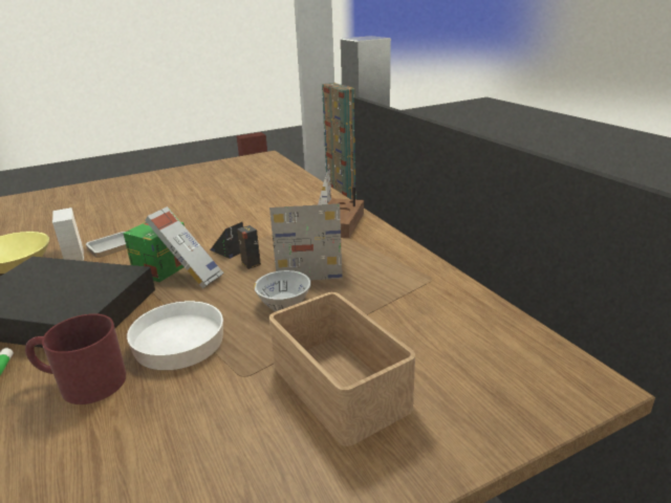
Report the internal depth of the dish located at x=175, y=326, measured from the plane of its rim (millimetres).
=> 21 millimeters
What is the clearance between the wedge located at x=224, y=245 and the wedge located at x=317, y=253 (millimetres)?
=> 65 millimeters
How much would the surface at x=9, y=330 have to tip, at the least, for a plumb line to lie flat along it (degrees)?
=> 0°
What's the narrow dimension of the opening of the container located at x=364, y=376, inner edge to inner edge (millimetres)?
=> 96 millimeters
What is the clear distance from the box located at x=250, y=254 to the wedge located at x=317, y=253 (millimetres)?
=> 32 millimeters
